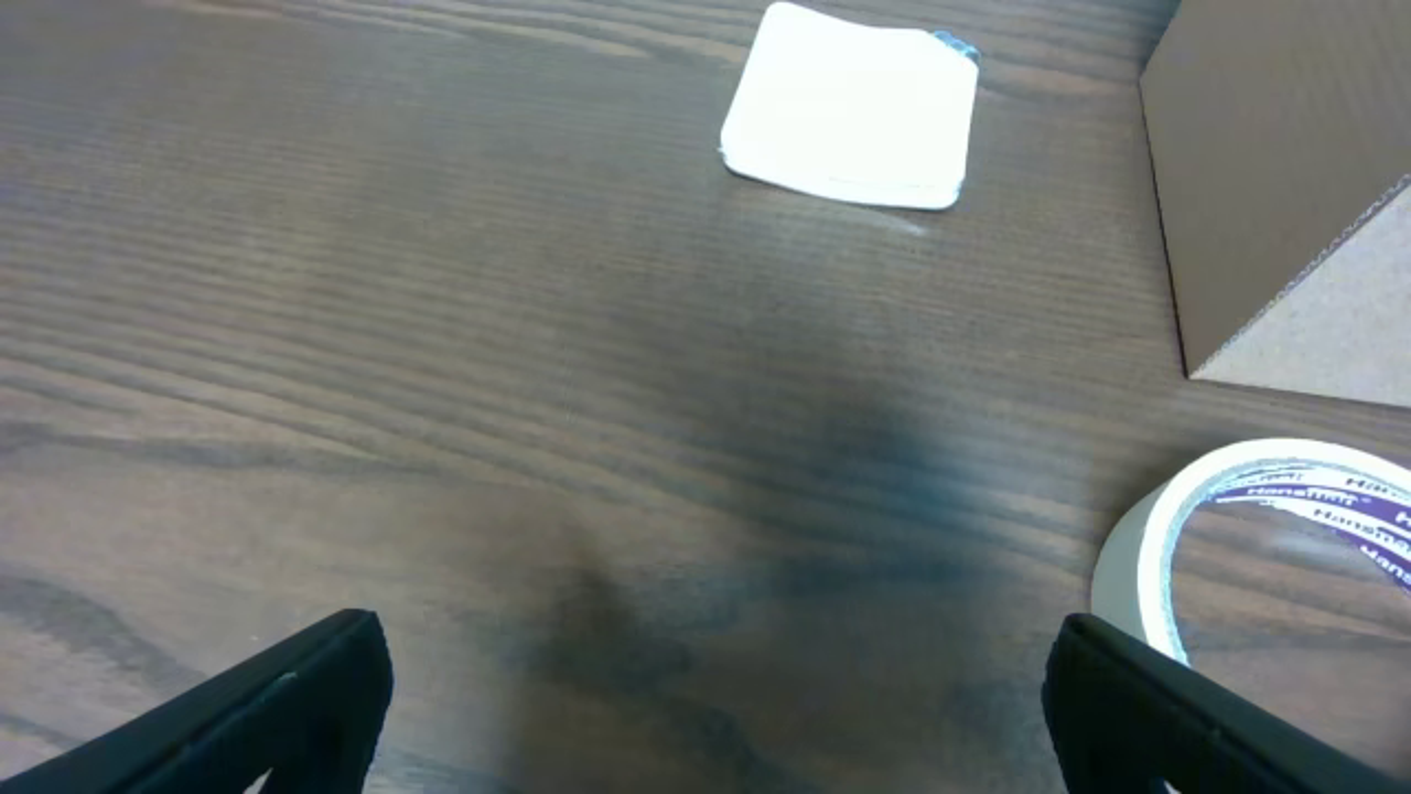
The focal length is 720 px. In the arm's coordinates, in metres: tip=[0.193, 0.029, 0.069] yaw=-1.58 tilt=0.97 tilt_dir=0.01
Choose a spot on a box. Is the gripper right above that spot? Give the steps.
Box: pixel (1275, 78)
Going straight down, the gripper lands at: (709, 717)
Error right in the image ≈ 0.140 m
Error up in the image ≈ 0.139 m
Image right, in the arm's axes = (cos(yaw), sin(yaw)) = (cos(-1.58), sin(-1.58)) = (-0.009, -1.000)
Image up, in the arm's axes = (-sin(yaw), cos(yaw)) = (1.000, -0.009)
Move = error right × image right + error up × image up = 0.140 × (-0.009, -1.000) + 0.139 × (1.000, -0.009) = (0.138, -0.141) m
Target = tip + move = (0.193, 0.029) + (0.138, -0.141) = (0.331, -0.112) m
Length of the move = √(0.138² + (-0.141)²) = 0.197 m
Lined up (within 0.02 m)? 0.197 ≥ 0.02, so no
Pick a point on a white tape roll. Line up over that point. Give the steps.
White tape roll: pixel (1319, 481)
Going straight down, the gripper lands at: (709, 717)
Error right in the image ≈ 0.148 m
Error up in the image ≈ 0.050 m
Image right, in the arm's axes = (cos(yaw), sin(yaw)) = (cos(-1.58), sin(-1.58)) = (-0.009, -1.000)
Image up, in the arm's axes = (-sin(yaw), cos(yaw)) = (1.000, -0.009)
Move = error right × image right + error up × image up = 0.148 × (-0.009, -1.000) + 0.050 × (1.000, -0.009) = (0.049, -0.148) m
Target = tip + move = (0.193, 0.029) + (0.049, -0.148) = (0.242, -0.119) m
Length of the move = √(0.049² + (-0.148)²) = 0.156 m
Lined up before moving (within 0.02 m)? 0.156 ≥ 0.02, so no
